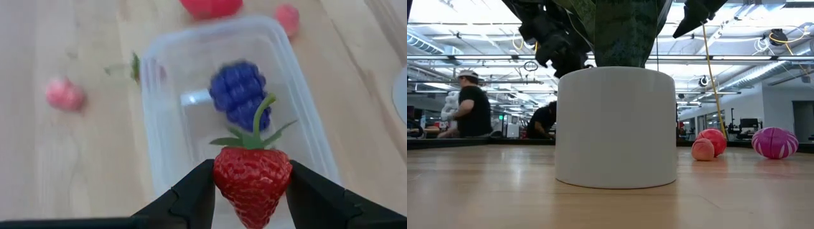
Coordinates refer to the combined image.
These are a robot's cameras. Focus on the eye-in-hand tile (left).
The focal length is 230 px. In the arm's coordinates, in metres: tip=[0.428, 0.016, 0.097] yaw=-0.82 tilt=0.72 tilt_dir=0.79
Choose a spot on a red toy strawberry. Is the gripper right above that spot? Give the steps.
Red toy strawberry: pixel (253, 183)
Spot straight below the gripper: (253, 172)
Gap right in the picture ≈ -0.001 m
Gap up in the picture ≈ -0.009 m
Picture right, in the arm's axes = (cos(yaw), sin(yaw)) = (cos(-0.82), sin(-0.82)) = (0.682, -0.731)
Picture up, in the arm's axes = (-sin(yaw), cos(yaw)) = (0.731, 0.682)
Move = gap right * picture right + gap up * picture up = -0.001 * (0.682, -0.731) + (-0.009) * (0.731, 0.682) = (-0.007, -0.005) m
New position = tip + move = (0.428, 0.016) + (-0.007, -0.005) = (0.421, 0.011) m
Length of the move = sqrt((-0.007)^2 + (-0.005)^2) = 0.009 m
Lined up (within 0.02 m)? 0.009 < 0.02, so yes
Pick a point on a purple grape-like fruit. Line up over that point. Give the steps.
Purple grape-like fruit: pixel (236, 89)
Spot straight below the gripper: (253, 172)
Gap right in the picture ≈ -0.009 m
Gap up in the picture ≈ 0.077 m
Picture right, in the arm's axes = (cos(yaw), sin(yaw)) = (cos(-0.82), sin(-0.82)) = (0.682, -0.731)
Picture up, in the arm's axes = (-sin(yaw), cos(yaw)) = (0.731, 0.682)
Move = gap right * picture right + gap up * picture up = -0.009 * (0.682, -0.731) + 0.077 * (0.731, 0.682) = (0.050, 0.059) m
New position = tip + move = (0.428, 0.016) + (0.050, 0.059) = (0.478, 0.075) m
Length of the move = sqrt(0.050^2 + 0.059^2) = 0.077 m
Lined up to begin with (within 0.02 m)? 0.077 >= 0.02, so no
